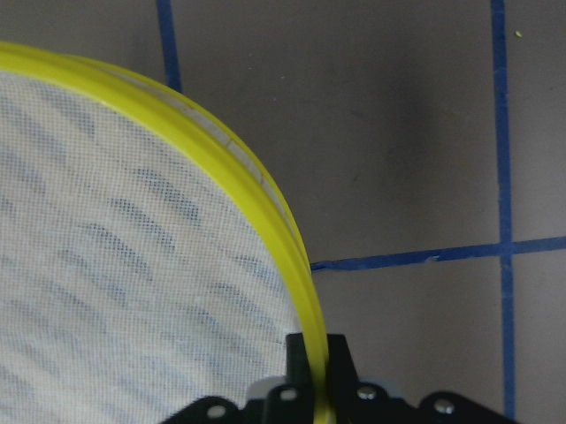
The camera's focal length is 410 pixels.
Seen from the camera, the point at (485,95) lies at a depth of 30.1 cm.
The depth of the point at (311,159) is 30.5 cm.
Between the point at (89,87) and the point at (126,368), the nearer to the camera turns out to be the point at (89,87).
